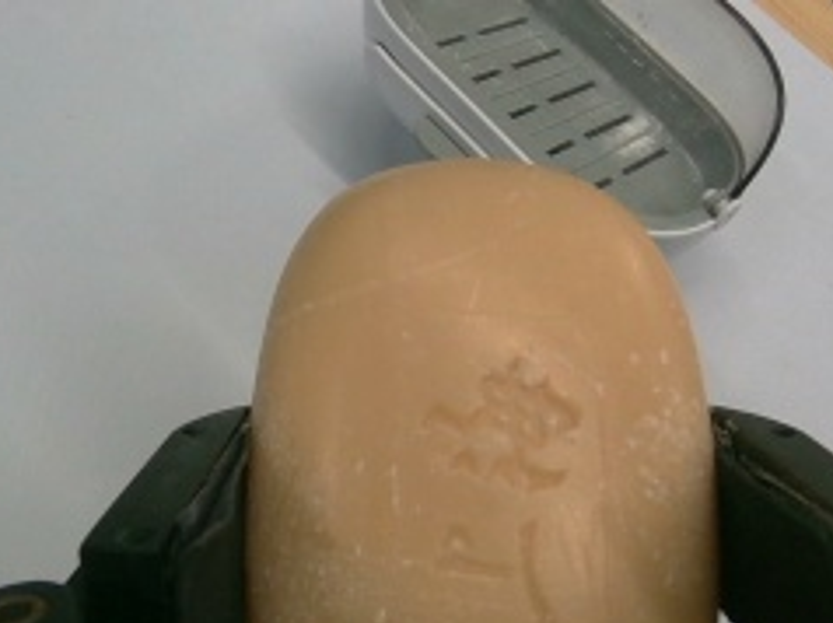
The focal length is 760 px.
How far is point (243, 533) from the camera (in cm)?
8.5
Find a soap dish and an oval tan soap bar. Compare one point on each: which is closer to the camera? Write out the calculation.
Soap dish: at (586, 96), depth: about 23.6 cm
Oval tan soap bar: at (481, 509), depth: about 7.7 cm
Compare the depths: 7.7 < 23.6
Answer: oval tan soap bar
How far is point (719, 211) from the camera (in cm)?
20.8
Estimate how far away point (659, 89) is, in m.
0.239
